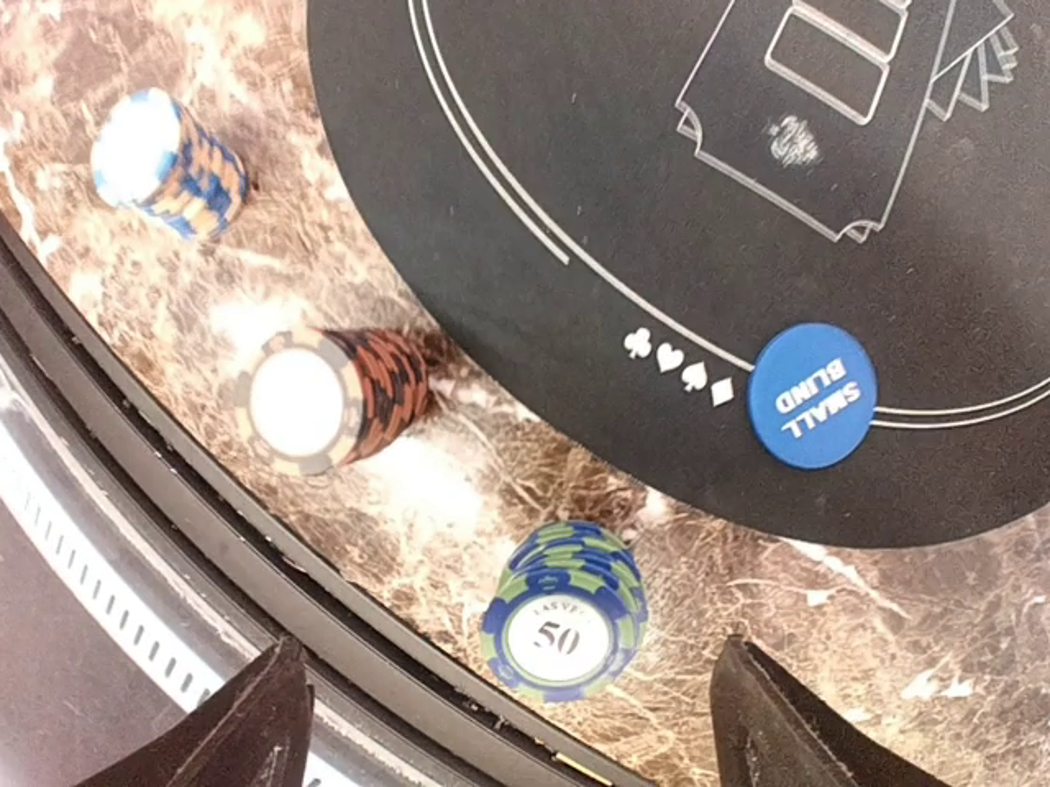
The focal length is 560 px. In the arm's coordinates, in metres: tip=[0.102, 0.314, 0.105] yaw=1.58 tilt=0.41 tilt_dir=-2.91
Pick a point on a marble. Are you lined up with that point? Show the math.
Marble: pixel (924, 643)
Spot straight below the gripper: (529, 594)
Error right in the picture ≈ 0.162 m
Error up in the picture ≈ -0.054 m
Picture right, in the arm's axes = (cos(yaw), sin(yaw)) = (cos(1.58), sin(1.58)) = (-0.009, 1.000)
Picture up, in the arm's axes = (-sin(yaw), cos(yaw)) = (-1.000, -0.009)
Move = error right · picture right + error up · picture up = 0.162 · (-0.009, 1.000) + (-0.054) · (-1.000, -0.009) = (0.053, 0.162) m
New position = tip + move = (0.102, 0.314) + (0.053, 0.162) = (0.155, 0.476) m
Length of the move = √(0.053² + 0.162²) = 0.170 m
Lined up (within 0.02 m)? 0.170 ≥ 0.02, so no
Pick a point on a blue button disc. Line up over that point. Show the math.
Blue button disc: pixel (811, 389)
Spot straight below the gripper: (529, 594)
Error right in the picture ≈ 0.091 m
Error up in the picture ≈ 0.050 m
Picture right, in the arm's axes = (cos(yaw), sin(yaw)) = (cos(1.58), sin(1.58)) = (-0.009, 1.000)
Picture up, in the arm's axes = (-sin(yaw), cos(yaw)) = (-1.000, -0.009)
Move = error right · picture right + error up · picture up = 0.091 · (-0.009, 1.000) + 0.050 · (-1.000, -0.009) = (-0.051, 0.091) m
New position = tip + move = (0.102, 0.314) + (-0.051, 0.091) = (0.051, 0.405) m
Length of the move = √((-0.051)² + 0.091²) = 0.104 m
Lined up to begin with (within 0.02 m)? 0.104 ≥ 0.02, so no
